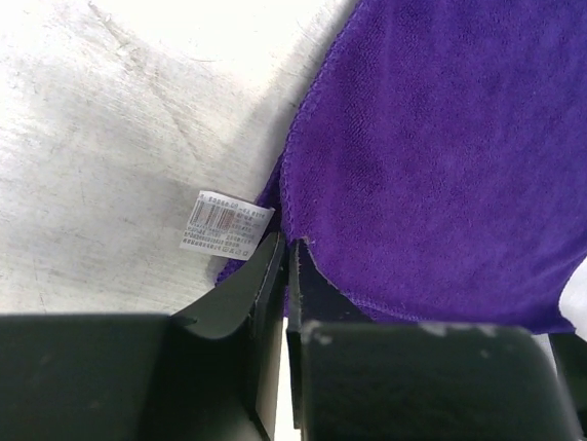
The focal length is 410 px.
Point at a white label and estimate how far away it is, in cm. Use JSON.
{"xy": [225, 227], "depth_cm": 16.0}
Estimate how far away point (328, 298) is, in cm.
8.8
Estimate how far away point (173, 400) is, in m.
0.04
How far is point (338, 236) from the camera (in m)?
0.18
